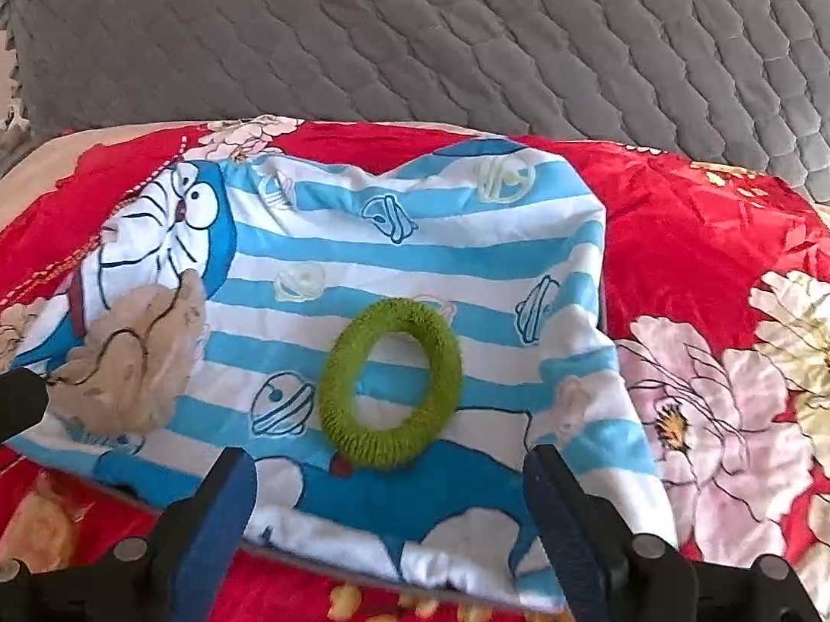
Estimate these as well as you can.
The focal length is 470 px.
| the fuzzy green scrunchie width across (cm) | 6.4 |
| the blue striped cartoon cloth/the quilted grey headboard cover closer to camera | blue striped cartoon cloth |
